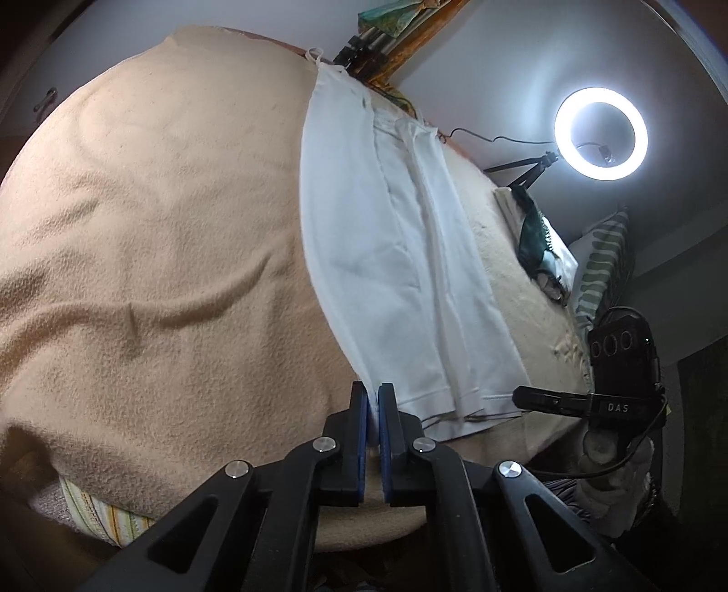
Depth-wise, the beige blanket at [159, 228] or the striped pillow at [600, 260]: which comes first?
the beige blanket
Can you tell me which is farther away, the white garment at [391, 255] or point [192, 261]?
the white garment at [391, 255]
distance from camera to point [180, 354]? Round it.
approximately 4 inches
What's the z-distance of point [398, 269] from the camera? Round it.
approximately 8 inches
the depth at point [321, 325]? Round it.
approximately 6 inches
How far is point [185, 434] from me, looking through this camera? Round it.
approximately 4 inches
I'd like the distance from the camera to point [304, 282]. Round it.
approximately 6 inches
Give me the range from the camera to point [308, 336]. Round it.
approximately 6 inches
